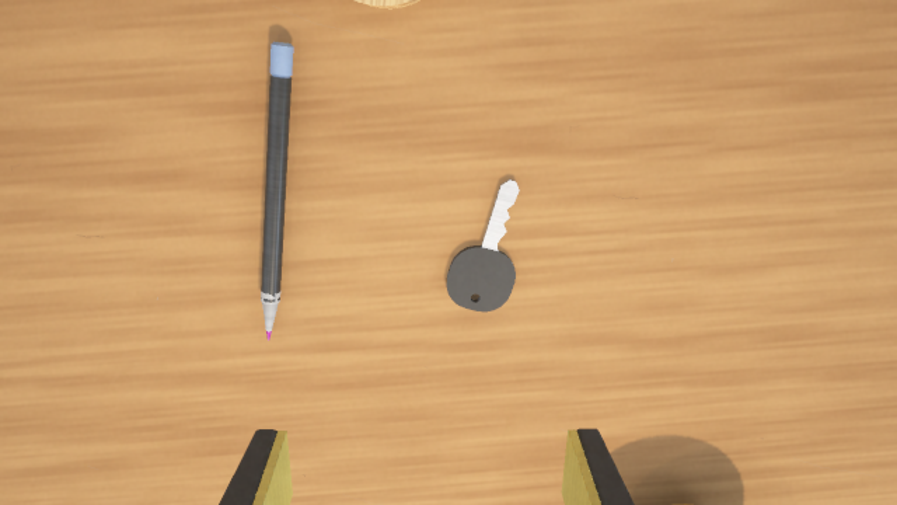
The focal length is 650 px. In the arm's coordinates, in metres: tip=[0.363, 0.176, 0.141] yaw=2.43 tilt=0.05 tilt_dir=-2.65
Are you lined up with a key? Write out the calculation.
Key: pixel (485, 263)
Going straight down, the gripper lands at: (423, 258)
Offset right in the image ≈ 0.025 m
Offset up in the image ≈ 0.000 m
Image right, in the arm's axes = (cos(yaw), sin(yaw)) = (cos(2.43), sin(2.43)) = (-0.757, 0.653)
Image up, in the arm's axes = (-sin(yaw), cos(yaw)) = (-0.653, -0.757)
Move = offset right * image right + offset up * image up = 0.025 * (-0.757, 0.653) + 0.000 * (-0.653, -0.757) = (-0.019, 0.016) m
Goal = tip + move = (0.363, 0.176) + (-0.019, 0.016) = (0.344, 0.192) m
Distance to move = sqrt((-0.019)^2 + 0.016^2) = 0.025 m
Lined up (within 0.02 m)? 0.025 >= 0.02, so no
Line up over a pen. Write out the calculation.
Pen: pixel (275, 178)
Going straight down, the gripper lands at: (423, 258)
Offset right in the image ≈ -0.057 m
Offset up in the image ≈ 0.035 m
Image right, in the arm's axes = (cos(yaw), sin(yaw)) = (cos(2.43), sin(2.43)) = (-0.757, 0.653)
Image up, in the arm's axes = (-sin(yaw), cos(yaw)) = (-0.653, -0.757)
Move = offset right * image right + offset up * image up = -0.057 * (-0.757, 0.653) + 0.035 * (-0.653, -0.757) = (0.020, -0.064) m
Goal = tip + move = (0.363, 0.176) + (0.020, -0.064) = (0.383, 0.112) m
Distance to move = sqrt(0.020^2 + (-0.064)^2) = 0.067 m
Lined up before moving (within 0.02 m)? 0.067 >= 0.02, so no
